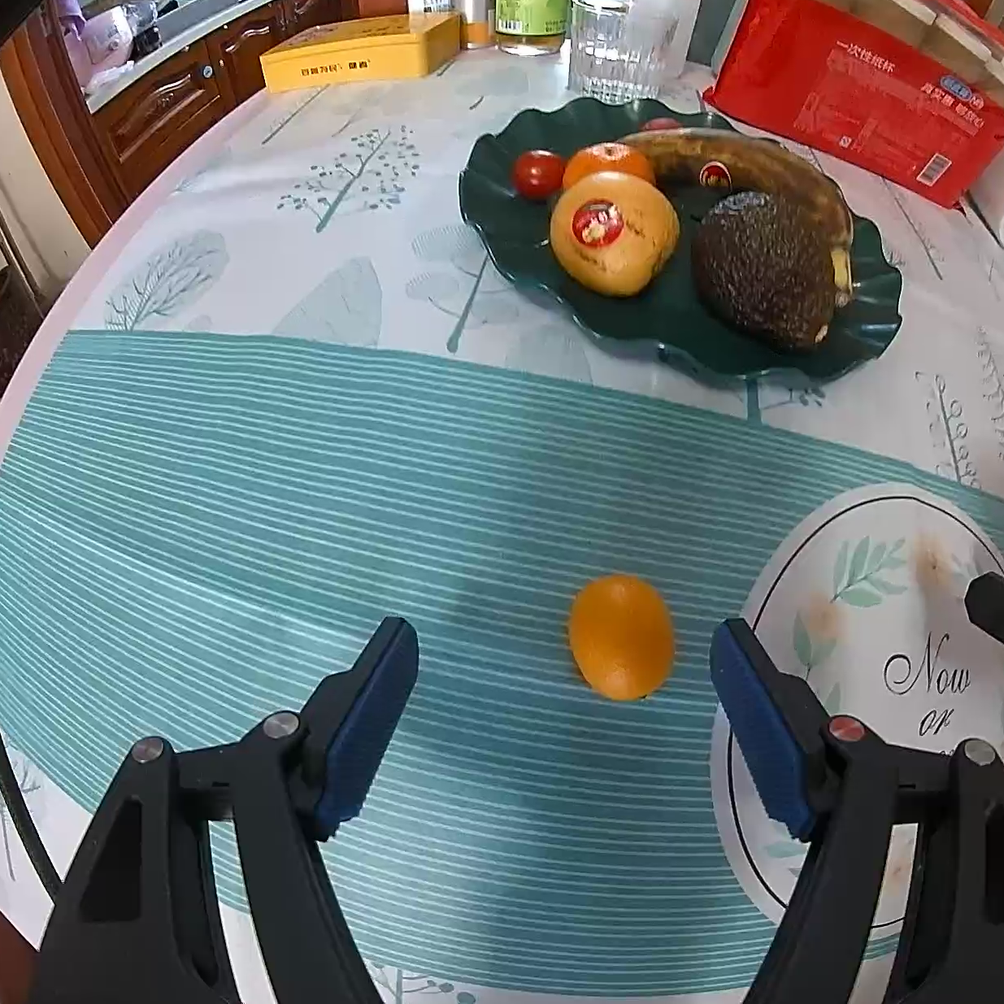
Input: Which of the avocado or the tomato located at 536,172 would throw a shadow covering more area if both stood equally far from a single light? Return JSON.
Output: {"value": "the avocado"}
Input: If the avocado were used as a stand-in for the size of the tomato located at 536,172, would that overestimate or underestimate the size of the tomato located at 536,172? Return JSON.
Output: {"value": "overestimate"}
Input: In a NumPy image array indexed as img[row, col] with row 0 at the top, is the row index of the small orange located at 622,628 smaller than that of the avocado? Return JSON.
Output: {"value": "no"}
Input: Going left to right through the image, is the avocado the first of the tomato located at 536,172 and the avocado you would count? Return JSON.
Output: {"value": "no"}
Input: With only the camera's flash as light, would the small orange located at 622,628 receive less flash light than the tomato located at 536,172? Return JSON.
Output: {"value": "no"}
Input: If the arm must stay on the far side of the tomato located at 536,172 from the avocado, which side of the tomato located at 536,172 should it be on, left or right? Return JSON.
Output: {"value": "left"}
